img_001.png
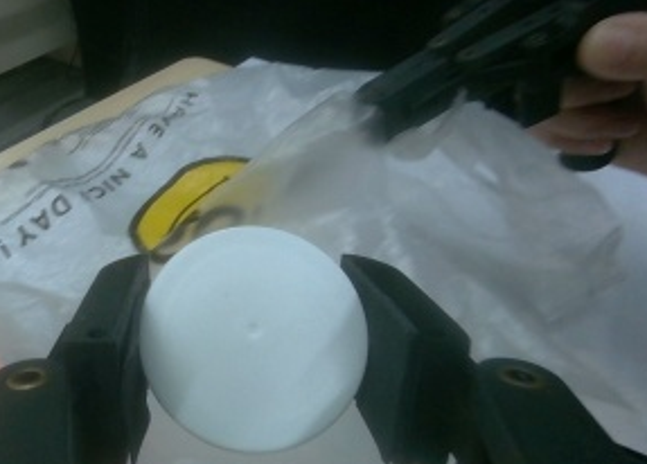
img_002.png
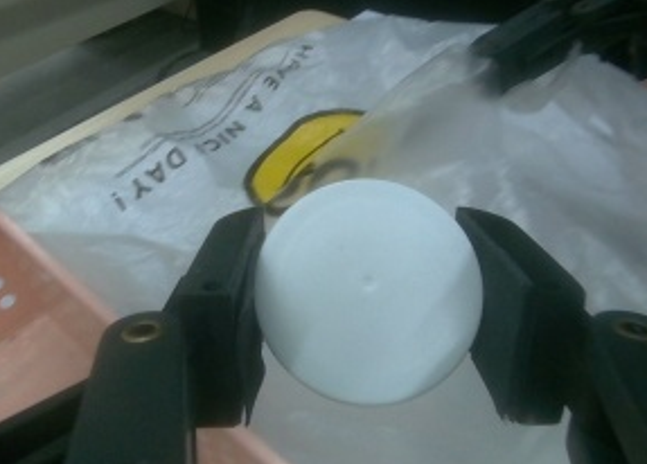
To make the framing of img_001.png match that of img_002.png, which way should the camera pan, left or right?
left
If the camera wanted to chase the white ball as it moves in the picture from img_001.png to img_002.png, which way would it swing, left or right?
right
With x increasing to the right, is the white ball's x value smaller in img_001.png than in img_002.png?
yes
